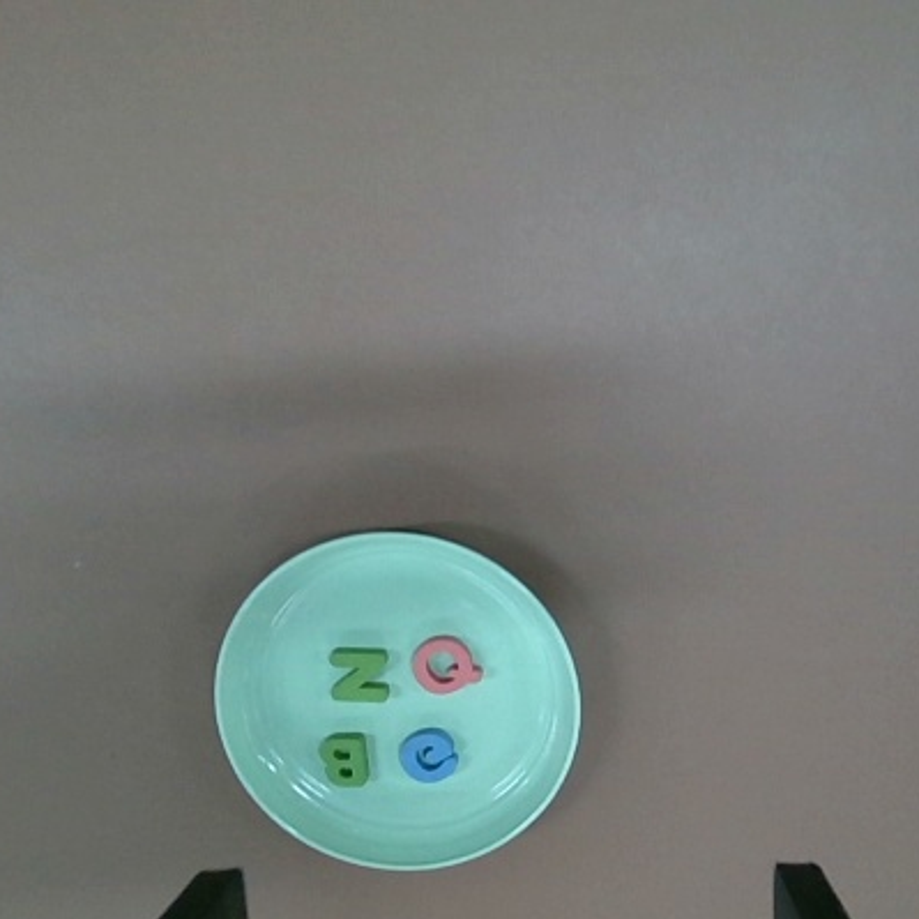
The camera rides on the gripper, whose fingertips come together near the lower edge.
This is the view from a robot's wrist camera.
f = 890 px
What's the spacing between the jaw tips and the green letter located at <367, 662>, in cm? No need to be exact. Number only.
35
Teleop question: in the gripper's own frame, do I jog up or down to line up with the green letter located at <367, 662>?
down
